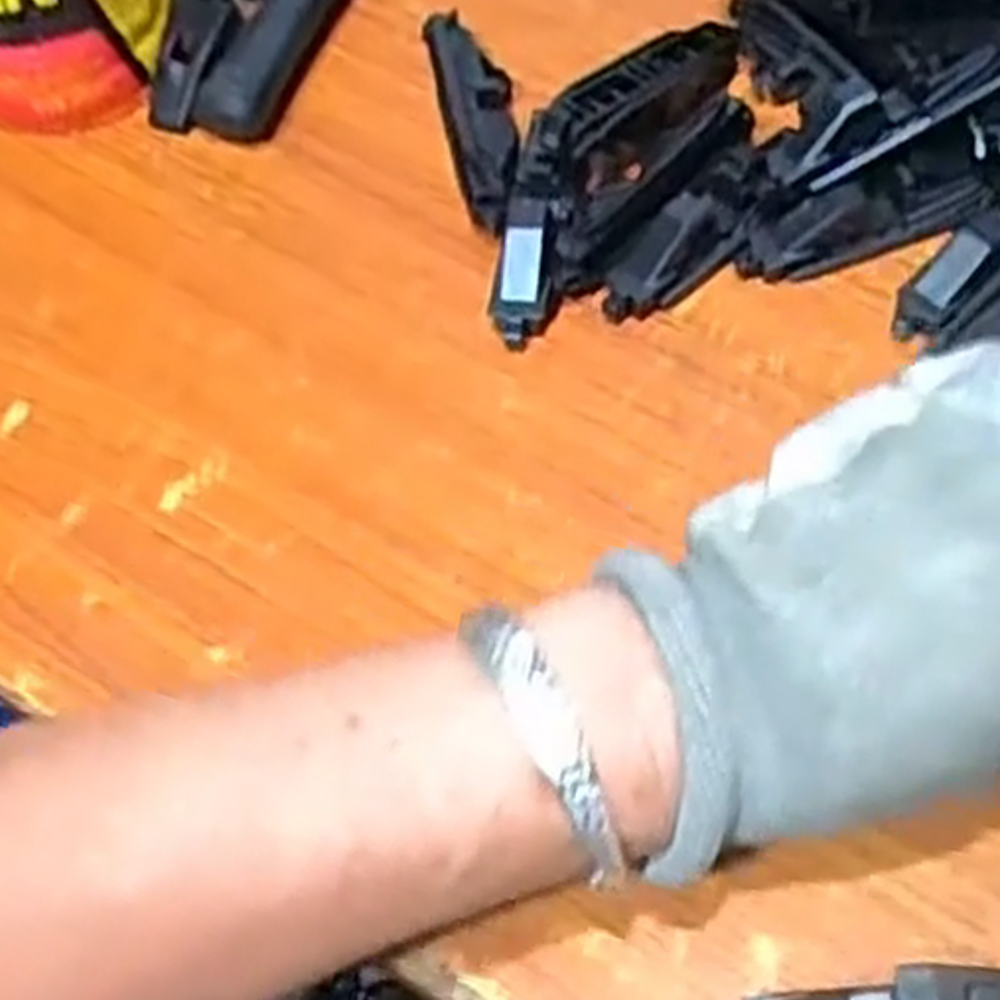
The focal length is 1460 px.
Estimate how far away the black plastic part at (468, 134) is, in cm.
43.7
